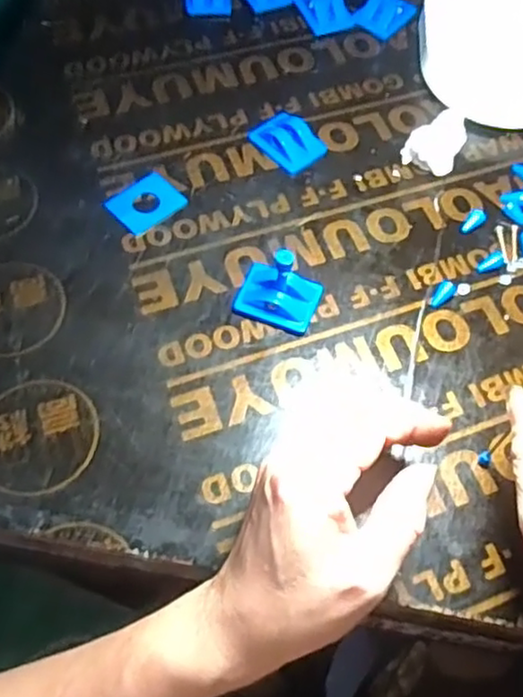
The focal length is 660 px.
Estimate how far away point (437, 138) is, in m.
0.42
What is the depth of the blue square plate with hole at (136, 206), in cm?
41.6
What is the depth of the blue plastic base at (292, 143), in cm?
44.5
